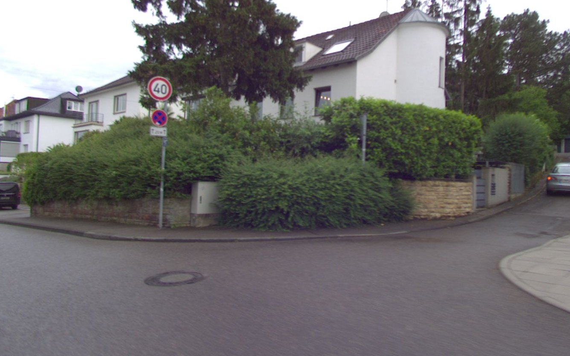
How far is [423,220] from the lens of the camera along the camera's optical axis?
13.2 metres

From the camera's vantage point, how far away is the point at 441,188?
13503mm

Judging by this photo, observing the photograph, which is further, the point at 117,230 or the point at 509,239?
the point at 117,230

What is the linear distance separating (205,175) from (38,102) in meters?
61.6

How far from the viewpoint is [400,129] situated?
489 inches

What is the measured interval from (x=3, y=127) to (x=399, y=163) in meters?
69.2

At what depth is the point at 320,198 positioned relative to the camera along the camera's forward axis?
34.1 ft

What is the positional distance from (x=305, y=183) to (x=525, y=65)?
40290mm

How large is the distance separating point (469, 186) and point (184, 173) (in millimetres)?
9798

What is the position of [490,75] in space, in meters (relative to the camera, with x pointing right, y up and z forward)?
(17.29, 8.41, 34.45)

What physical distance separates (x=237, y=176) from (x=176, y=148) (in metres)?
2.22

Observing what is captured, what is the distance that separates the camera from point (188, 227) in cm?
1133

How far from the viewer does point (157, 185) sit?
37.4 feet

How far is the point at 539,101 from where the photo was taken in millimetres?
32632

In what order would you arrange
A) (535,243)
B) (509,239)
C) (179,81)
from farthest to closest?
1. (179,81)
2. (509,239)
3. (535,243)

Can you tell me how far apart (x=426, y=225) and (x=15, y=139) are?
6448cm

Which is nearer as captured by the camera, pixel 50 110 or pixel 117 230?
pixel 117 230

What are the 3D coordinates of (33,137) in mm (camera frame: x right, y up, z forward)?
(-32748, 5191, 57620)

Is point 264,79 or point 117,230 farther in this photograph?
point 264,79

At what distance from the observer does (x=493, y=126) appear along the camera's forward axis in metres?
18.3

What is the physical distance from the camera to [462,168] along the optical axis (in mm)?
14235

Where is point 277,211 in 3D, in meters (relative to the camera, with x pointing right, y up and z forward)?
(-0.18, -0.79, 10.52)

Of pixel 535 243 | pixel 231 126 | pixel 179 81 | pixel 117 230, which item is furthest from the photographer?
pixel 179 81
